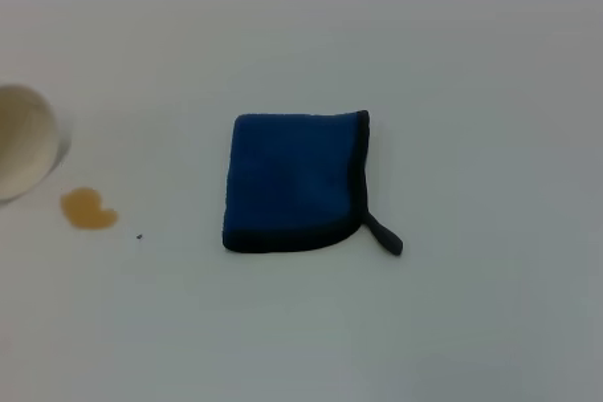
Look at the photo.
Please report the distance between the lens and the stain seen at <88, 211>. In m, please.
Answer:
It's about 0.617m away.
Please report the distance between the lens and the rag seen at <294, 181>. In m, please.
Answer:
It's about 0.602m away.
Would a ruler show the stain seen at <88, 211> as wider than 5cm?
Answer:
Nope
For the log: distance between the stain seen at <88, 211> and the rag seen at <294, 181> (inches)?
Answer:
They're about 6.3in apart.
